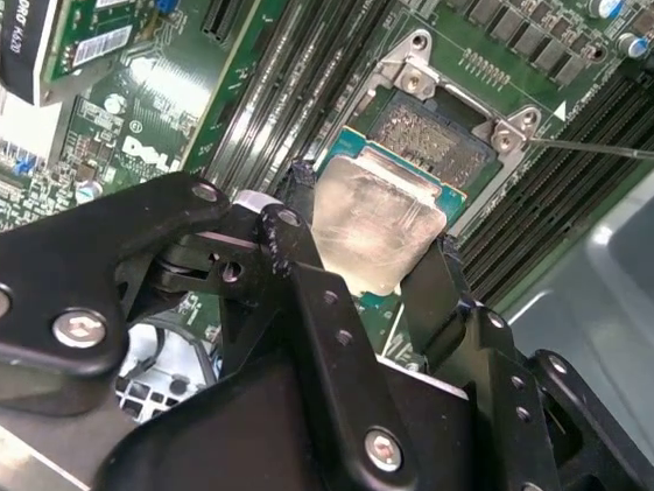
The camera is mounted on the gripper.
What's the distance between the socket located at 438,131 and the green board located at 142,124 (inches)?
4.8
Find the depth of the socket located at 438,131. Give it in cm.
18.9
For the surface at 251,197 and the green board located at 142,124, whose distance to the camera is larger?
green board located at 142,124
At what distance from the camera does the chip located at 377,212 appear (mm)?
142
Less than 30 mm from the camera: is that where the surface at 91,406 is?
no
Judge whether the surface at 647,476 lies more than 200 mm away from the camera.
no
